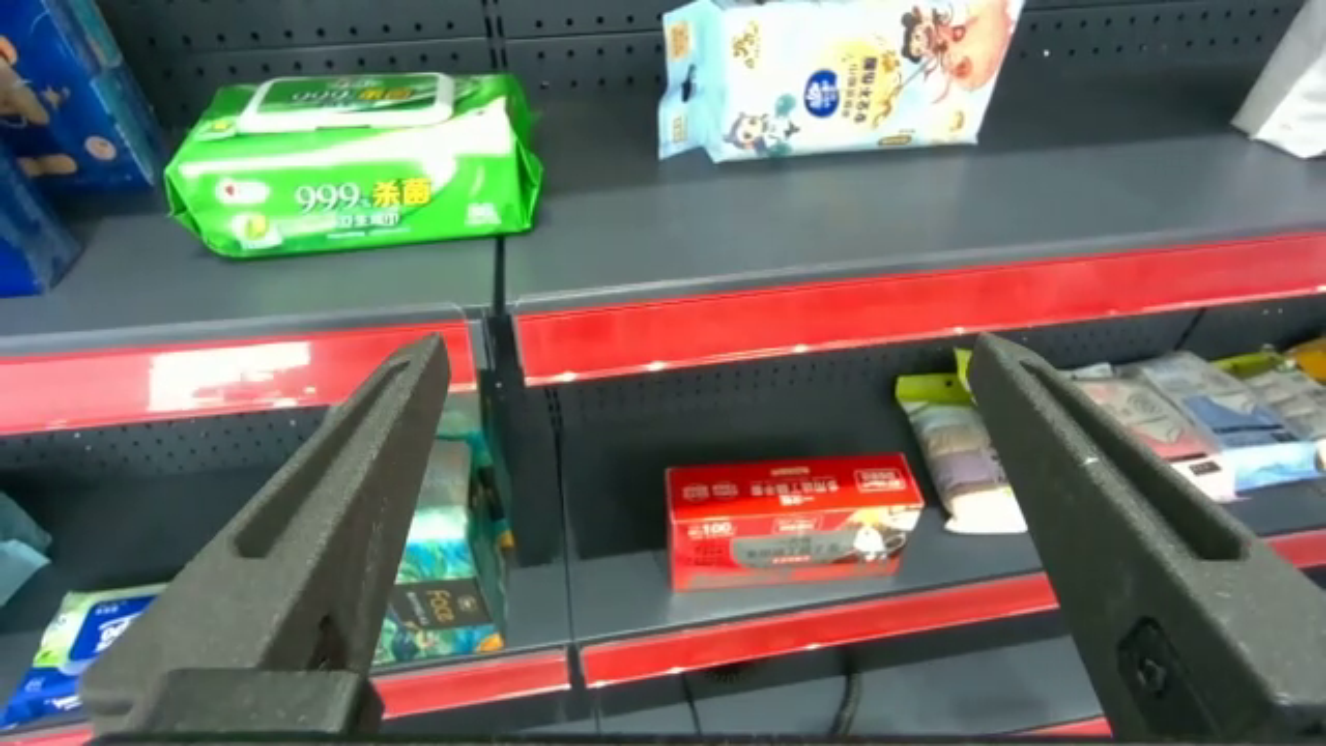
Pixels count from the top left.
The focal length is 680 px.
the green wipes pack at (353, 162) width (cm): 11
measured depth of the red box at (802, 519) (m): 0.63
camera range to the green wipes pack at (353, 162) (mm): 383
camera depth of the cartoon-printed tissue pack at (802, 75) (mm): 458
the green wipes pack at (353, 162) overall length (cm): 20
